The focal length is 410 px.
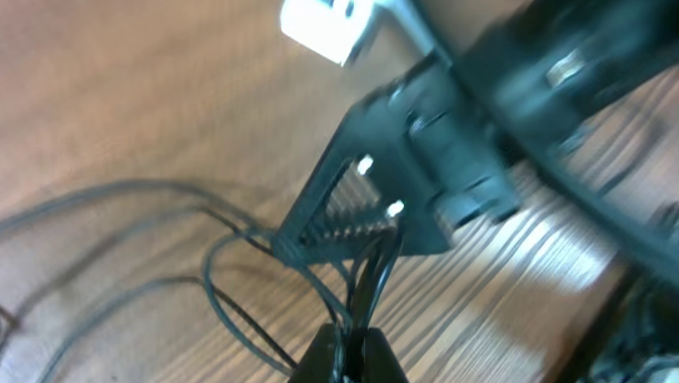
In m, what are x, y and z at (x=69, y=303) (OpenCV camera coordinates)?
(-0.162, 0.067, 0.246)

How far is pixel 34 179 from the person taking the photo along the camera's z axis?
256 mm

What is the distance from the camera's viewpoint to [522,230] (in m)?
0.358

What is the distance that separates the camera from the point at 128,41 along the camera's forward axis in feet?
0.963

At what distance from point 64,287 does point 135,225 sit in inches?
2.07

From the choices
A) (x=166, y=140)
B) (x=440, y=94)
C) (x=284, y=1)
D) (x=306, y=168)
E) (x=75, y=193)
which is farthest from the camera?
(x=284, y=1)

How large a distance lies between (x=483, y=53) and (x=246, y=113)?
0.199m

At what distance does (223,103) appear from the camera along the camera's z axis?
11.93 inches

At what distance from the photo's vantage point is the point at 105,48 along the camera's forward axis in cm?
28.8

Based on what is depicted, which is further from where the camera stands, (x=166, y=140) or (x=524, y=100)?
(x=166, y=140)

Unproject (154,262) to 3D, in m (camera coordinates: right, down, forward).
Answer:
(-0.119, 0.046, 0.264)

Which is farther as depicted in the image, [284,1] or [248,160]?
[284,1]

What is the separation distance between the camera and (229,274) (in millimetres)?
276

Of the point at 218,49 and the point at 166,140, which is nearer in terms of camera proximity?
the point at 166,140

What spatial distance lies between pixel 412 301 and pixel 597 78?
0.212m

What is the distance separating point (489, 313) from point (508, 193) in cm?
22.1

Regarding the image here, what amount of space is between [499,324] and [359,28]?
0.271 metres

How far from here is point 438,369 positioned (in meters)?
0.304

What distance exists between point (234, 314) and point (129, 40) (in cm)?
20.6

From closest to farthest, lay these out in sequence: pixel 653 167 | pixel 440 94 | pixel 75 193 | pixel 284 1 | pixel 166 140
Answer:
pixel 440 94 → pixel 75 193 → pixel 166 140 → pixel 284 1 → pixel 653 167

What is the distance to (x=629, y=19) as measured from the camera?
13.6 centimetres

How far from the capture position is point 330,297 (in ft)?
0.961

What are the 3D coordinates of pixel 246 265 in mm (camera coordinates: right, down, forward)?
(-64, 51, 281)
